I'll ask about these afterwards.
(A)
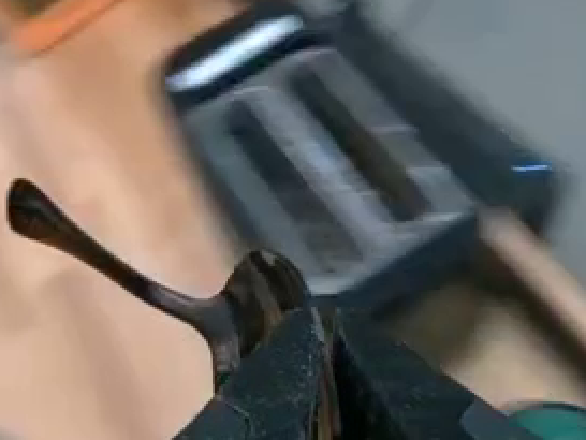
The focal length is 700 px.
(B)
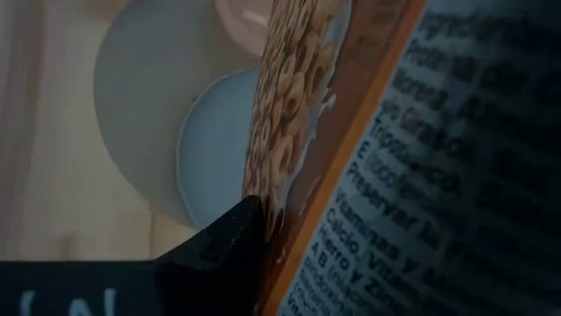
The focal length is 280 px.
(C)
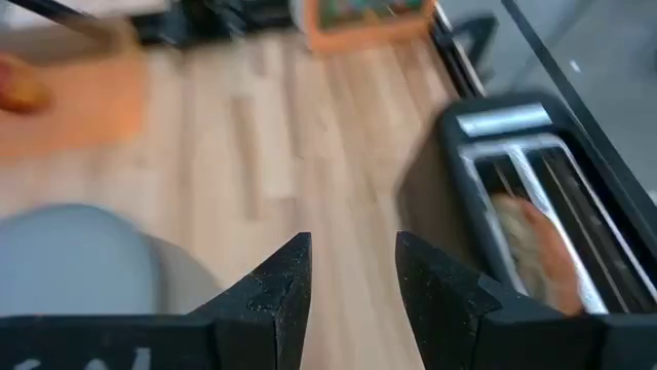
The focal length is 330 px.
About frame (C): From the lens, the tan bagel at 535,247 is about 21.1 centimetres away.
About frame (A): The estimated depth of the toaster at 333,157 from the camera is 39.4 centimetres.
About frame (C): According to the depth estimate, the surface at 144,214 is 41.2 centimetres from the camera.
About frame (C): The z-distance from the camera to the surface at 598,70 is 169.1 centimetres.
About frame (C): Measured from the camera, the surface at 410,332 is 34.4 centimetres away.
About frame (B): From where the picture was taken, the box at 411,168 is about 4.9 centimetres away.
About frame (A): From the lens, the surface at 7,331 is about 54.3 centimetres away.
